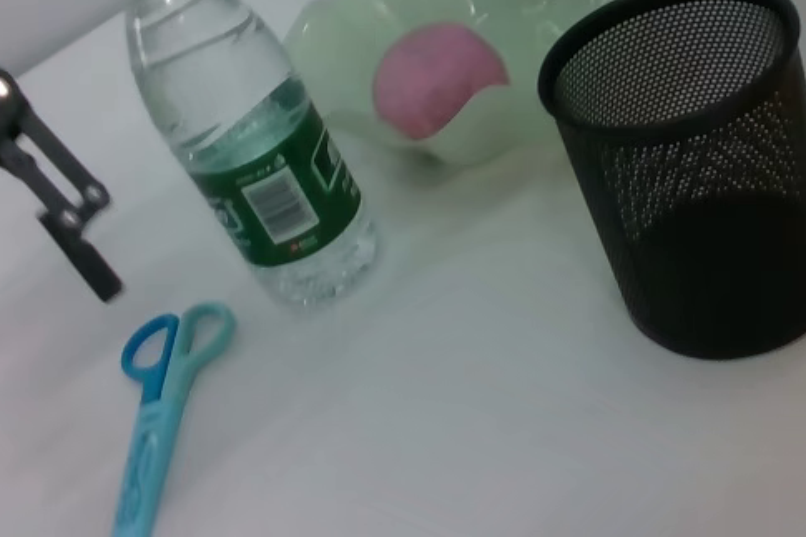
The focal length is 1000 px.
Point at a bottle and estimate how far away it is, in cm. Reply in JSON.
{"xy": [225, 97], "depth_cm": 38.8}
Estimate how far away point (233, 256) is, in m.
0.499
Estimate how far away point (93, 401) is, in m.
0.447
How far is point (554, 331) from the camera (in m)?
0.380
